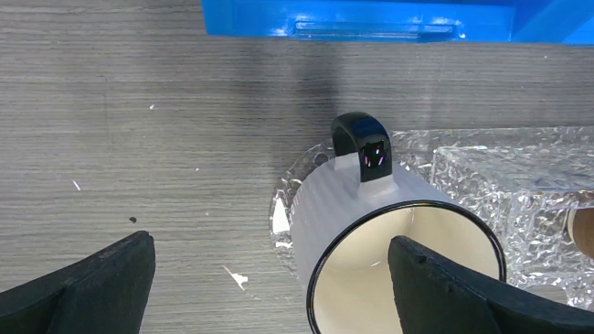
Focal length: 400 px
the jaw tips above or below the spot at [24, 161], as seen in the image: below
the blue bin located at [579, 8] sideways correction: 12.6 cm right
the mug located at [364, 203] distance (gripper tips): 4.3 cm
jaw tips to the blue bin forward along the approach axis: 7.8 cm
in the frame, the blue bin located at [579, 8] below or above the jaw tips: above
